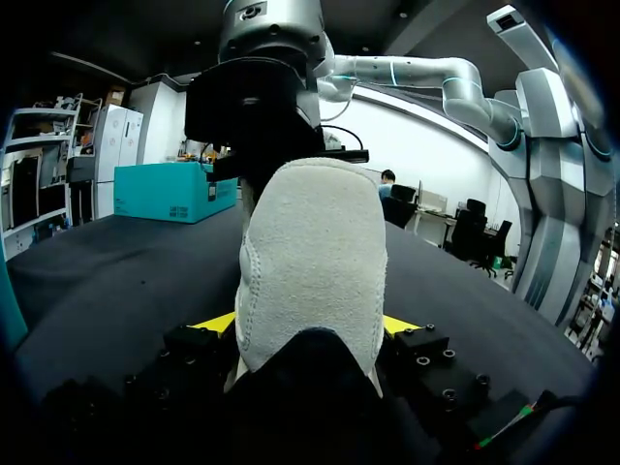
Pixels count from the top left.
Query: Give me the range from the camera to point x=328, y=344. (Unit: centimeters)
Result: The camera is 5.9 centimeters from point x=328, y=344.
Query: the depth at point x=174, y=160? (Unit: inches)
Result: I'd say 110.7 inches.
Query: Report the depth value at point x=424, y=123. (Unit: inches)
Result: Close to 114.1 inches.
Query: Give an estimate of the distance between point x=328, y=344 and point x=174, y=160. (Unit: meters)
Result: Looks like 3.846 meters.
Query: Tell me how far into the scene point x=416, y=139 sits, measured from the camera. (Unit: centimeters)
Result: About 297.4 centimeters from the camera.
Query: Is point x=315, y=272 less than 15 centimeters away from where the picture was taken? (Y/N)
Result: Y.
